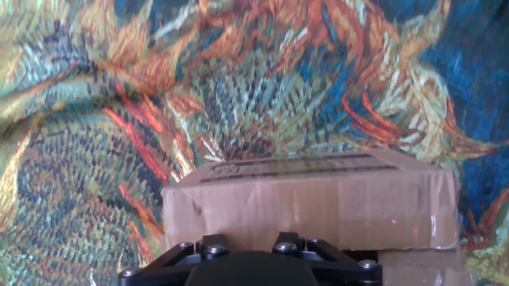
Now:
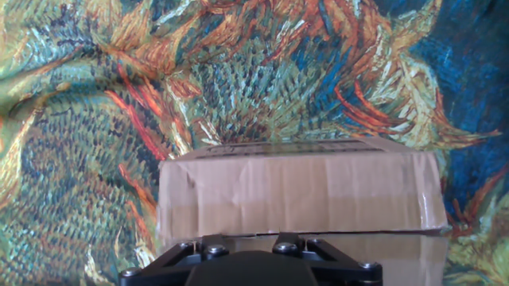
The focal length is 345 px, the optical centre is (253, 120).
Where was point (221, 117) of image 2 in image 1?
[224, 132]
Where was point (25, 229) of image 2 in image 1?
[23, 254]
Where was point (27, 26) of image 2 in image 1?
[19, 44]
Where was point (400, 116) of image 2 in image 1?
[410, 127]
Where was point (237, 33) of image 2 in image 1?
[238, 45]
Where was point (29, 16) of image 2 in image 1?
[22, 33]
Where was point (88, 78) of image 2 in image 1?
[85, 96]
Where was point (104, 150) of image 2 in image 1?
[103, 170]
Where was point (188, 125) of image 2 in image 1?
[189, 141]
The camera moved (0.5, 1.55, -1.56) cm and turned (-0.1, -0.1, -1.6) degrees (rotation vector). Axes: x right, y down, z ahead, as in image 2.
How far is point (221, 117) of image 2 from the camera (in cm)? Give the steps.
Match in image 1: (224, 132)
Lens distortion: small
Corrected for the turn = (224, 132) rotated by (0.1, 0.1, 1.6) degrees = (224, 131)
Shift in y = 131 - 117 = 14 px
Pixels from centre = 131 - 120 = 11 px
Depth = (focal length * move down - pixels from centre * move ahead) / shift = (345 * 1.55 - 11 * (-1.56)) / 14 = (534.75 - (-17.16)) / 14 = 551.91 / 14 = 39.4 cm
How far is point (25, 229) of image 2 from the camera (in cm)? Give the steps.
Match in image 1: (23, 254)
Lens distortion: small
Corrected for the turn = (23, 254) rotated by (0.1, 0.1, 1.6) degrees = (20, 247)
Shift in y = 247 - 229 = 18 px
Pixels from centre = 247 - 120 = 127 px
Depth = (focal length * move down - pixels from centre * move ahead) / shift = (345 * 1.55 - 127 * (-1.56)) / 18 = (534.75 - (-198.12)) / 18 = 732.87 / 18 = 40.7 cm
